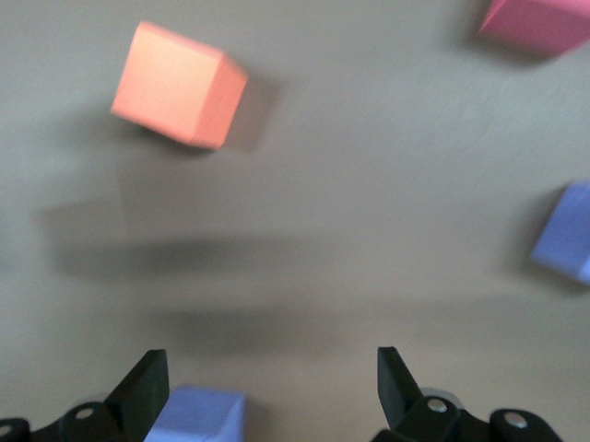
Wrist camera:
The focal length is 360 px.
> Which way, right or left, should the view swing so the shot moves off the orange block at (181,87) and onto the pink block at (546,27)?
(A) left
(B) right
(B)
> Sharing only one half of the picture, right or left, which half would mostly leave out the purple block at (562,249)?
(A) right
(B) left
(B)
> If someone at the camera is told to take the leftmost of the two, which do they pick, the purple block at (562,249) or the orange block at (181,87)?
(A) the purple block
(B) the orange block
(B)
